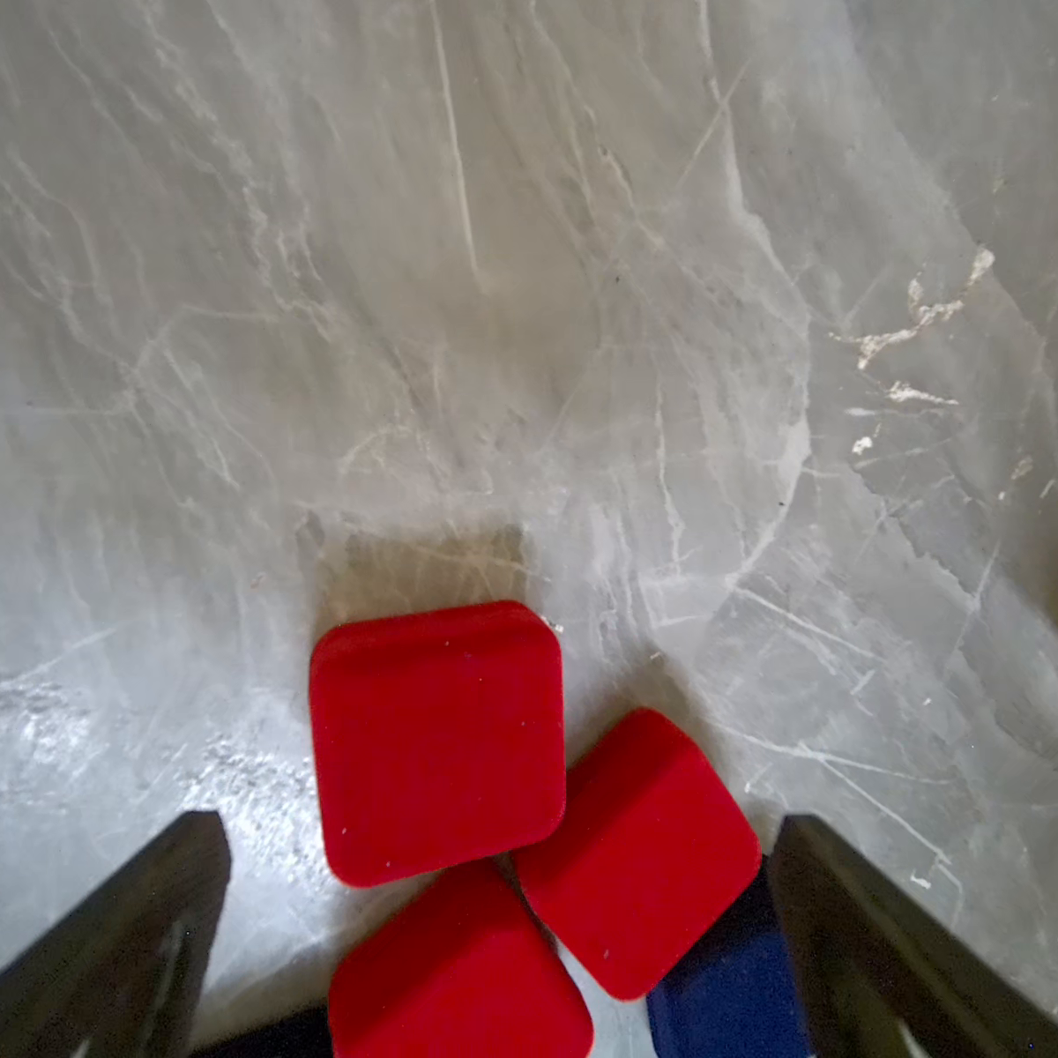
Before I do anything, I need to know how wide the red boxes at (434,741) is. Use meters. It's about 0.058m across.
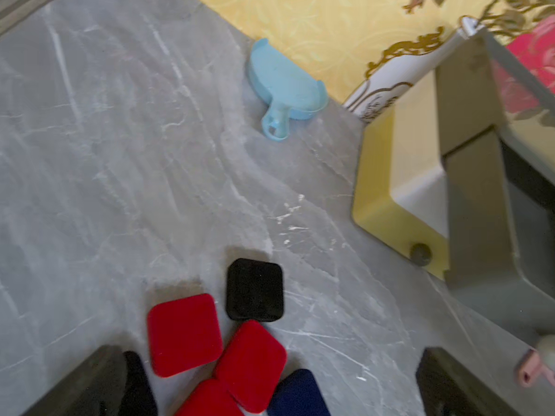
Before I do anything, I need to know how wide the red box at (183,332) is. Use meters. It's about 0.060m across.
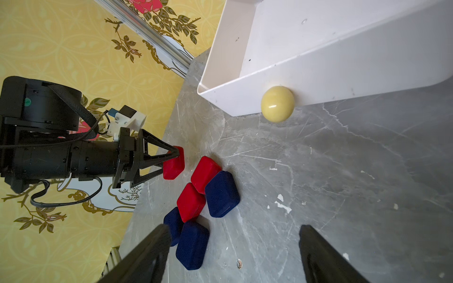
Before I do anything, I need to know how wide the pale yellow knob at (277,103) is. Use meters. It's about 0.027m across.
